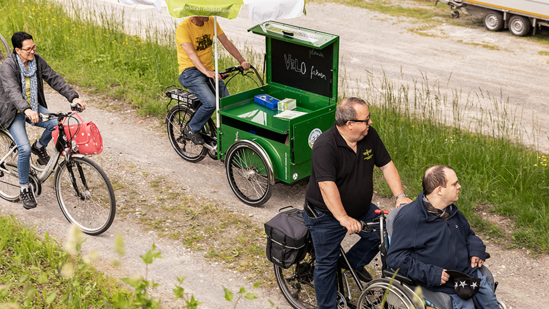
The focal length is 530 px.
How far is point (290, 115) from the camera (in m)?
6.36
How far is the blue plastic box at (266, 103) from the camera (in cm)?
689.1
